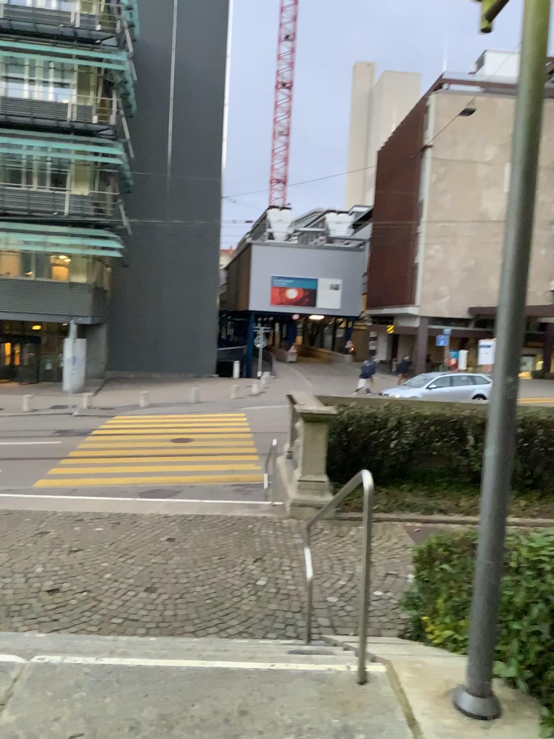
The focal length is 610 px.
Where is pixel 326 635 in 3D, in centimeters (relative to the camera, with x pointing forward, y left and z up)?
(462, -38, -206)

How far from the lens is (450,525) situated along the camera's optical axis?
4496 mm

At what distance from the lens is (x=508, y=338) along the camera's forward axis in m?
2.56

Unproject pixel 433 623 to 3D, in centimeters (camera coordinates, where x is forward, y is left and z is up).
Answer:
(386, -99, -165)

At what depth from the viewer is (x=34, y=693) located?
8.55 ft

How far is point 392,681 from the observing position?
2.87 metres

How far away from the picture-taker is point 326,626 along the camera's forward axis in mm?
4723

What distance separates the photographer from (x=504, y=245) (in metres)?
2.55

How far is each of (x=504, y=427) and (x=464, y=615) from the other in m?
1.77

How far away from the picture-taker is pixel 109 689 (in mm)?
2658

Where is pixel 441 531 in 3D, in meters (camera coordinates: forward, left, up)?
(4.51, -1.22, -1.25)

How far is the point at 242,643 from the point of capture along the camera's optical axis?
10.5 ft

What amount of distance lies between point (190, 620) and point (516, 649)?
89.4 inches

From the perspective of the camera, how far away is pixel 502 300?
2555mm
